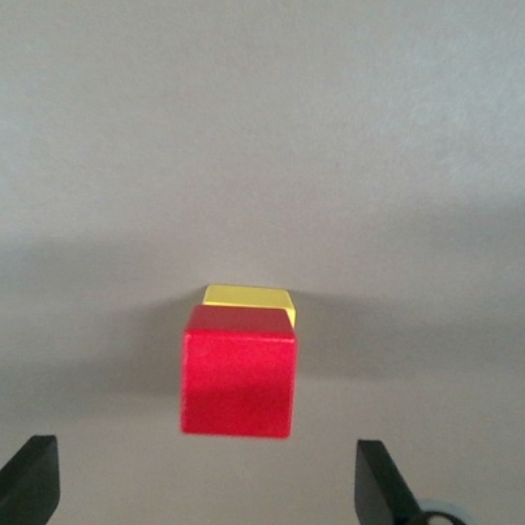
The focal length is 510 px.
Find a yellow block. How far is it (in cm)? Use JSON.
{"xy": [219, 293], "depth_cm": 29.4}
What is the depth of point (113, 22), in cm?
28.8
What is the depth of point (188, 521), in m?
0.348
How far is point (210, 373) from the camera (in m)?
0.222
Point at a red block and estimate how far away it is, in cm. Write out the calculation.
Pixel: (240, 351)
Edges: (183, 368), (294, 374)
Span in pixels = √((294 − 183)² + (374 − 368)²) = 111 px
Physical span ≈ 4.9 cm
Distance from the camera = focal length × physical span / span in pixels = 510 × 4.9 / 111 = 22.5 cm
